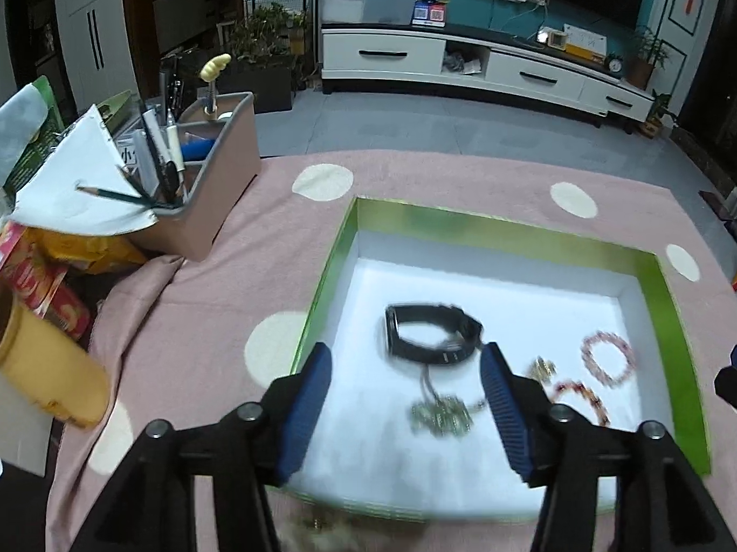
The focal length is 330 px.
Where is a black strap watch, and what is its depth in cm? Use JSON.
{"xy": [450, 320], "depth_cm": 24.8}
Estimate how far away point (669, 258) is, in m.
0.353
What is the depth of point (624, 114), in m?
1.644
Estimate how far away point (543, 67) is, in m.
1.445
